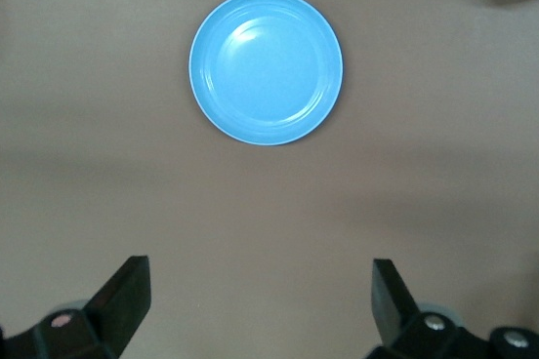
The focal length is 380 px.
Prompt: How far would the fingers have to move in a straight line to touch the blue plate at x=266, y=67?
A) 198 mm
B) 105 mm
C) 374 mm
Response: C)

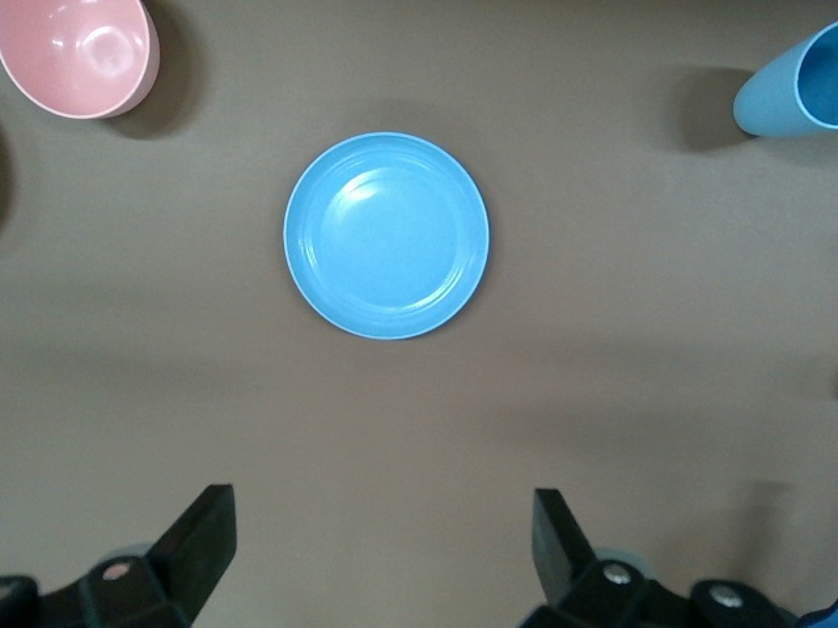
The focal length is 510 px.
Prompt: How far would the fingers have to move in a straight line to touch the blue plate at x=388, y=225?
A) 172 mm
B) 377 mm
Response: B)

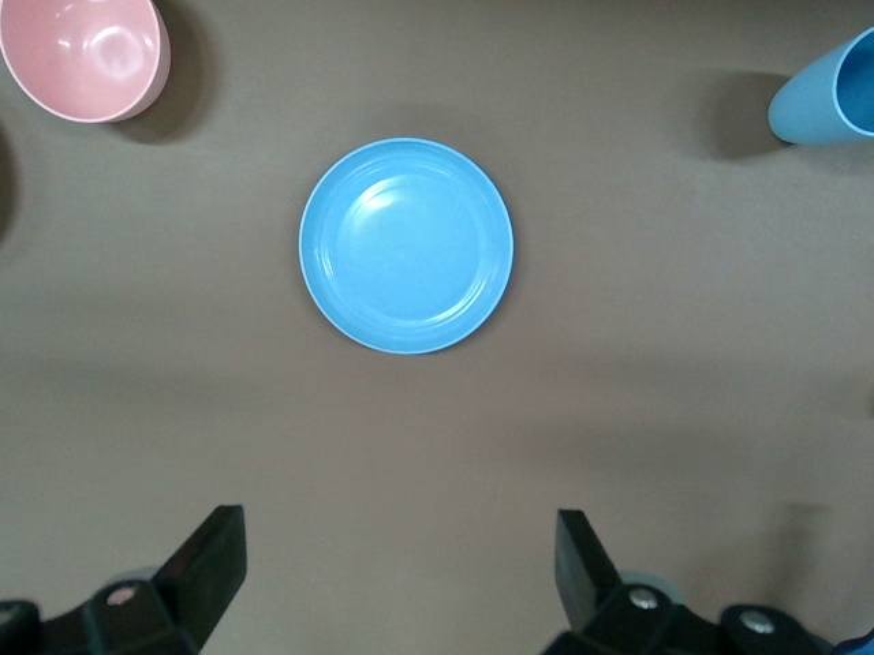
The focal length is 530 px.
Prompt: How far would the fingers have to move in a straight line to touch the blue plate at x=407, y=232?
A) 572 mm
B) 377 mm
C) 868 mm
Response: B)

